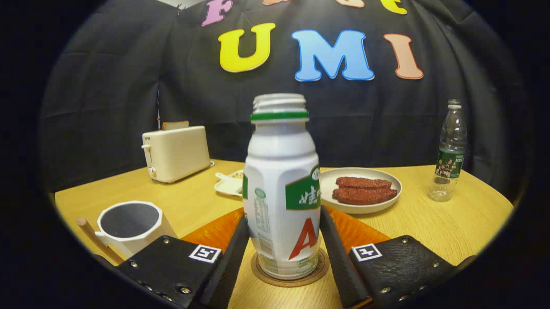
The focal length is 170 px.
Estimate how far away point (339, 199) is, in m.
0.257
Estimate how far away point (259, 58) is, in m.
0.710
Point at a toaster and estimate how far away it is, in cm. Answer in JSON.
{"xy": [173, 147], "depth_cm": 41.6}
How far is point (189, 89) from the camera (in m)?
0.847
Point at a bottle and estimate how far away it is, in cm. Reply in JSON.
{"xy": [281, 167], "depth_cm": 9.7}
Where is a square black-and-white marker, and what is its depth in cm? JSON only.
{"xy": [367, 252], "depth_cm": 6.2}
